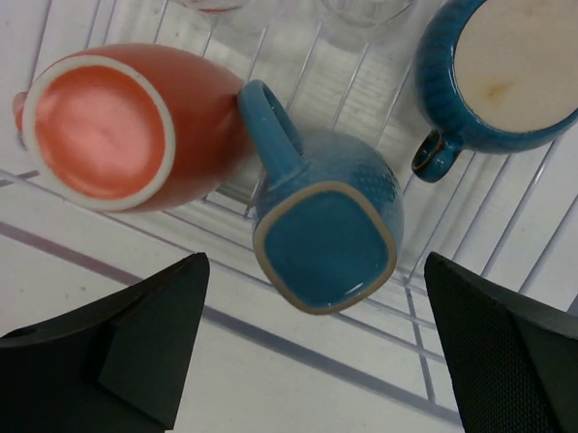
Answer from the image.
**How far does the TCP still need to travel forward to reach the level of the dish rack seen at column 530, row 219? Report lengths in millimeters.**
78 millimeters

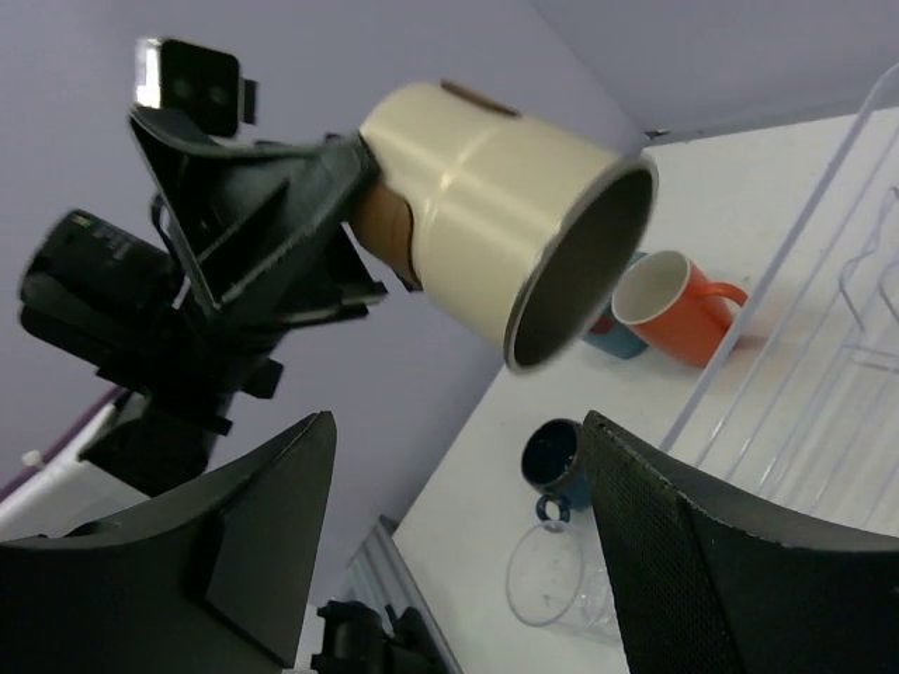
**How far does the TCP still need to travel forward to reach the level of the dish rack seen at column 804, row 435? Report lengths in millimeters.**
136 millimeters

